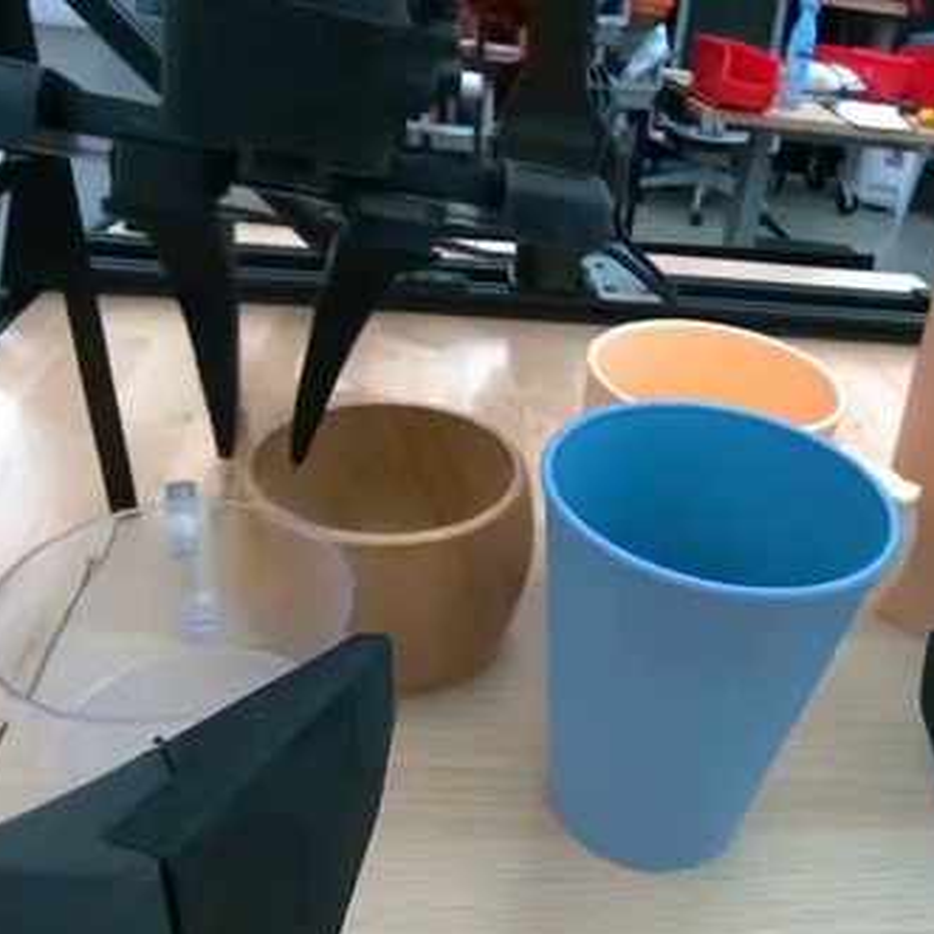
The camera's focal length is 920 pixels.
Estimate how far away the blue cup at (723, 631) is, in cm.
24.4
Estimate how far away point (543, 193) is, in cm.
26.1
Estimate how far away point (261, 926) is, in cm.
7.2
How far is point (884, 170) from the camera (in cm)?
397.3
